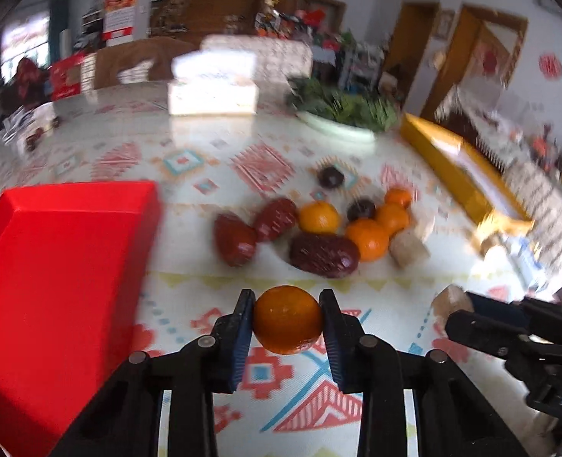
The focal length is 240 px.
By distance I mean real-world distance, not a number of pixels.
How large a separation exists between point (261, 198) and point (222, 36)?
78.4 centimetres

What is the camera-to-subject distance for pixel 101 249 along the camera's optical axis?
0.148 meters

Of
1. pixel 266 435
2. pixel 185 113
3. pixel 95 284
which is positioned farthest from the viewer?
pixel 185 113

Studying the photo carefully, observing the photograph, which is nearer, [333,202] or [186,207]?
[186,207]

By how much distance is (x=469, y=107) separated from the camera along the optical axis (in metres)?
1.090

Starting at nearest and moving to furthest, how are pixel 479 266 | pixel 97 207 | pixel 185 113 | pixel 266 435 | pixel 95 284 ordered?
pixel 266 435 < pixel 95 284 < pixel 97 207 < pixel 479 266 < pixel 185 113

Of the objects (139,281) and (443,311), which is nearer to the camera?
(443,311)

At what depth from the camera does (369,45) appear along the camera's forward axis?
2.722 meters

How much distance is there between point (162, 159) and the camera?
0.791 ft

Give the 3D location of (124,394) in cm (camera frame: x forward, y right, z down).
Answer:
(4.7, -4.9, 5.1)

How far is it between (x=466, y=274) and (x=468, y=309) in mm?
129

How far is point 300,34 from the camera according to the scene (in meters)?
2.131

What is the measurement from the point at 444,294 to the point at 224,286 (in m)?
0.144

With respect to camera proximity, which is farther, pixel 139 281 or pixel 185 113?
pixel 185 113

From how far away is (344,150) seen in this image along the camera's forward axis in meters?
0.325

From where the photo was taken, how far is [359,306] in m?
0.160

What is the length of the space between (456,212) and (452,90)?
172.2 cm

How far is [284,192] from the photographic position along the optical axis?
23.2cm

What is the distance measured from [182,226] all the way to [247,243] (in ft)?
0.228

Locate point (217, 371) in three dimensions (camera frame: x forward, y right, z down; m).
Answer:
(0.065, -0.021, 0.047)

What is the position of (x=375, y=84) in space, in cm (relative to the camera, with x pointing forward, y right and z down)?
(312.4, 151.9, -236.8)

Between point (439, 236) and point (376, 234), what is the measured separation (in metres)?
0.127

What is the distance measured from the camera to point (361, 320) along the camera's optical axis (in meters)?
0.153
